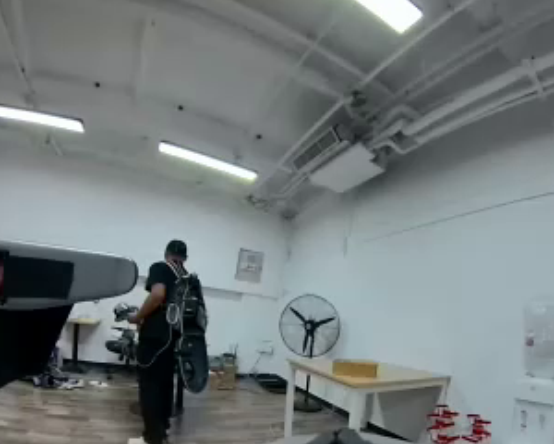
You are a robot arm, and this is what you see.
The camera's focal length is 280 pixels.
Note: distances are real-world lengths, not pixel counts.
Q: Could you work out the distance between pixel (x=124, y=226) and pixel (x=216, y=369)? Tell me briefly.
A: Straight-line distance, pixel (x=124, y=226) to pixel (x=216, y=369): 2.46 m.
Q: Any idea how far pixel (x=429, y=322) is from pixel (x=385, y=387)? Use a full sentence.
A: The distance of pixel (x=429, y=322) from pixel (x=385, y=387) is about 0.89 m.
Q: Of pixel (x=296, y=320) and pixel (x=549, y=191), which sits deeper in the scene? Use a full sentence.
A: Between pixel (x=296, y=320) and pixel (x=549, y=191), the more distant from the lens is pixel (x=296, y=320).
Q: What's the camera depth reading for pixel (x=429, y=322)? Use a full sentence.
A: Pixel (x=429, y=322) appears at a camera distance of 1.98 m.
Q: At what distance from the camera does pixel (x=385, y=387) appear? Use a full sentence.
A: From where the picture was taken, pixel (x=385, y=387) is about 1.38 m away.
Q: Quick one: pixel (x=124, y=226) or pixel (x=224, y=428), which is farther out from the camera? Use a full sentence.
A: Of pixel (x=224, y=428) and pixel (x=124, y=226), the one sitting further away is pixel (x=124, y=226).
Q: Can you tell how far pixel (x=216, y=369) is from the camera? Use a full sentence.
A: The scene depth at pixel (x=216, y=369) is 3.83 m.
